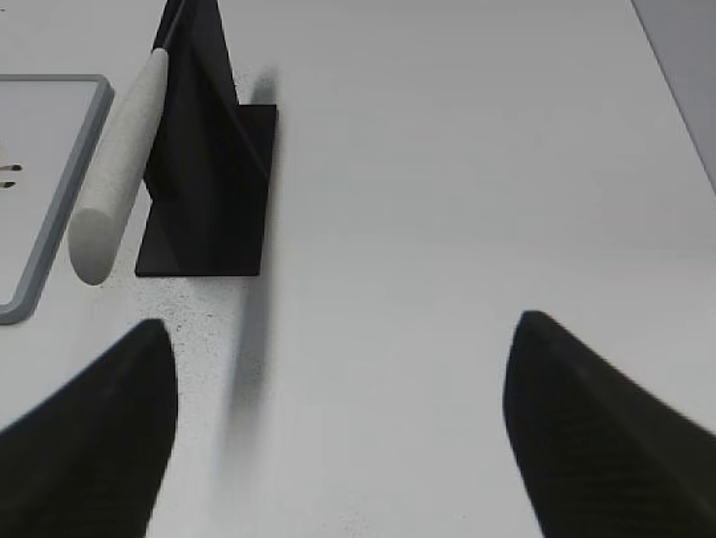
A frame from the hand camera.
Is it the case that the stand @ x=209, y=164 lies farther from the camera than the handle @ x=118, y=176? Answer yes or no.
yes
Camera-to-point at x=261, y=391 range? Answer in a sentence.
The range from the camera to the point at x=261, y=391 is 367 millimetres.
So how far away from us is the point at x=71, y=300 in this picture? Answer in a sentence.
The z-distance from the camera to the point at x=71, y=300 is 401 millimetres.
As seen in the photo, which lies farther from the camera: the point at x=460, y=226 or the point at x=193, y=376? Answer in a sentence.
Between the point at x=460, y=226 and the point at x=193, y=376, the one lying at greater depth is the point at x=460, y=226.
Along the viewing direction, how far away is the point at x=679, y=102? Tell me briefly.
The point at x=679, y=102 is at a depth of 492 millimetres.
How far back from the lens is the point at x=44, y=166? Answer in a sentence.
Relative to the camera, the point at x=44, y=166 sits at a depth of 454 millimetres.
The point at x=425, y=287: more than 200 millimetres from the lens or not? Answer yes or no.
yes
